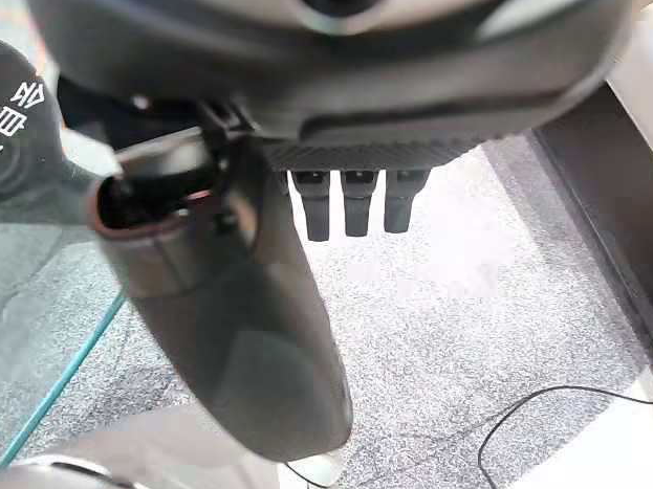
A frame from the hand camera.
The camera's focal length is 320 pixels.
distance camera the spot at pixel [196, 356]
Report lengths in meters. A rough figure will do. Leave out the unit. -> 0.06
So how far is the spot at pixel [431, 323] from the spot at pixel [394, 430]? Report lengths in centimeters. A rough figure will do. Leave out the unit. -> 19
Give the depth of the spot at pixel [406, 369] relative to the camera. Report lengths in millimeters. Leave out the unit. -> 536
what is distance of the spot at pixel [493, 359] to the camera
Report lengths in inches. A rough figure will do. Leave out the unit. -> 20
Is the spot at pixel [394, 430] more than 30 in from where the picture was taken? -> nope
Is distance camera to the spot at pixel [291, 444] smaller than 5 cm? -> nope
